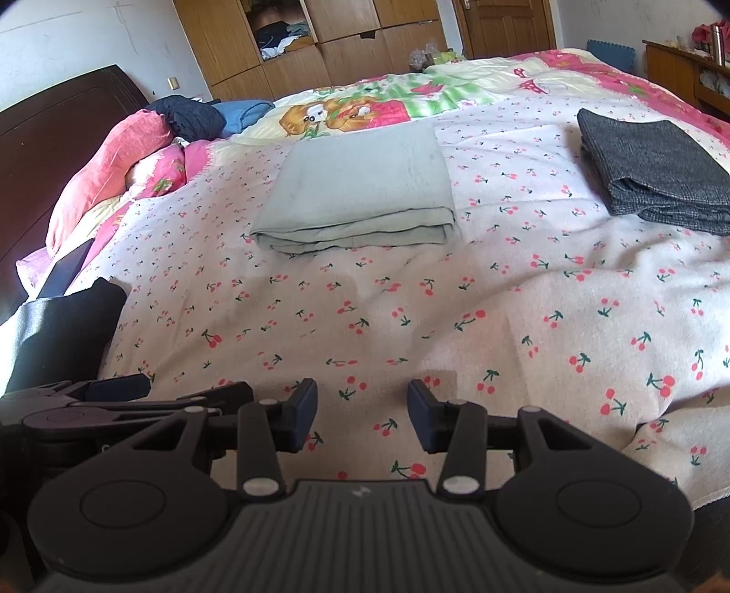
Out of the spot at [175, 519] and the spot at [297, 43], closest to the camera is the spot at [175, 519].
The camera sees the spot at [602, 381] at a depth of 14.2 cm.
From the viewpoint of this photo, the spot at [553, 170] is 32.9 cm away.
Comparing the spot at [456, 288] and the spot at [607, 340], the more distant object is the spot at [456, 288].
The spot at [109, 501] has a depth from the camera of 4.2 cm.
